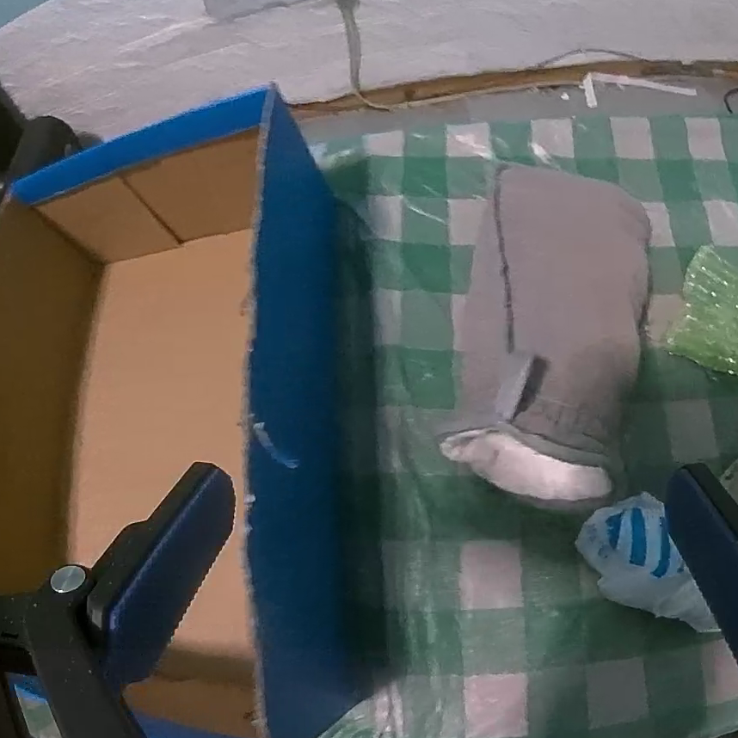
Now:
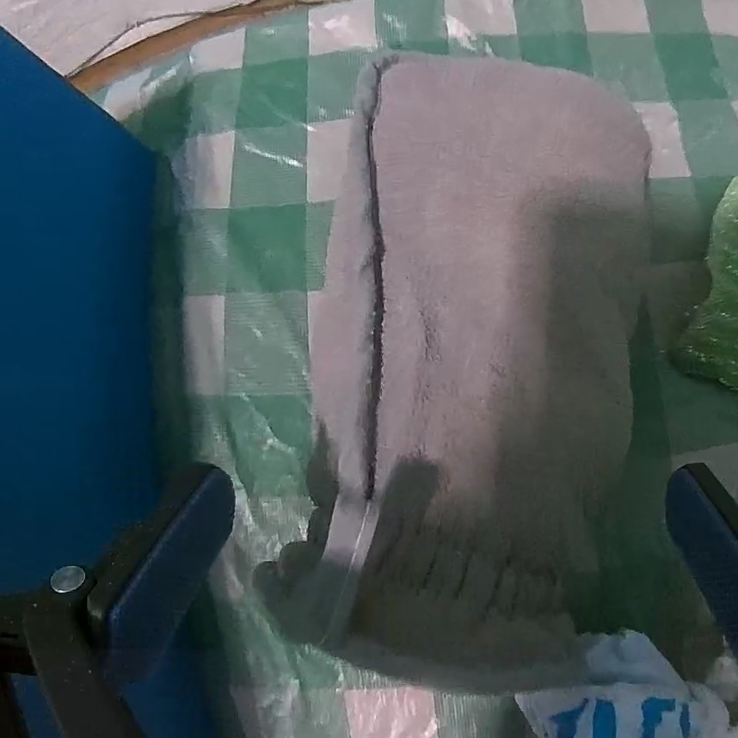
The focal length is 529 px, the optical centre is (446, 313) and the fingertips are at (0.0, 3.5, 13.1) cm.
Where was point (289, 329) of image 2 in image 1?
[441, 313]
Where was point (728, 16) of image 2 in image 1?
[705, 147]
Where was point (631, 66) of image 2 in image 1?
[642, 180]
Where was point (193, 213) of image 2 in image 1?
[377, 241]
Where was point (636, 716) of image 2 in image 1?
[657, 525]
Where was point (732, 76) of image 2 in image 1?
[704, 186]
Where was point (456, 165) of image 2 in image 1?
[546, 228]
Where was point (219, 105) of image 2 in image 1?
[388, 178]
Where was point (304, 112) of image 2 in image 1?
[446, 191]
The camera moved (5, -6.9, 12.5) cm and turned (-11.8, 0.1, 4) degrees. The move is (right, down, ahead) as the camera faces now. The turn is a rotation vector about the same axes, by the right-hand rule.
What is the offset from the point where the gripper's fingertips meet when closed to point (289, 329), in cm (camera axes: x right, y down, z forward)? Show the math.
In image 1: (441, 313)
Lens distortion: small
With the camera's turn undone = (441, 313) rotated by (11.8, -0.1, -4) degrees = (436, 203)
Parallax in x = 436 - 289 = 147 px
Pixels from centre = 436 - 446 = -10 px
Depth = (focal length * move right - pixels from centre * move ahead) / parallax = (529 * 5 - (-10) * 12.5) / 147 = (2645 - (-125)) / 147 = 2770 / 147 = 18.8 cm
Right of the camera ~ -5.8 cm
Down from the camera ~ 0.6 cm
From the fingertips = (right, down, depth) - fingertips = (-5.8, 0.6, 18.8) - (0.0, 3.5, 13.1) = (-5.8, -2.9, 5.7) cm
Would the fingertips close on that exact spot? no
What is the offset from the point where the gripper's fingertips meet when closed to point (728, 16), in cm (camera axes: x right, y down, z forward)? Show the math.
In image 1: (705, 147)
Lens distortion: too large to triangulate
Estimated depth ~ 19.0 cm
Right of the camera ~ 13.0 cm
Down from the camera ~ -13.7 cm
From the fingertips = (right, down, depth) - fingertips = (13.0, -13.7, 19.0) - (0.0, 3.5, 13.1) = (13.0, -17.2, 5.9) cm
Would the fingertips close on that exact spot? no
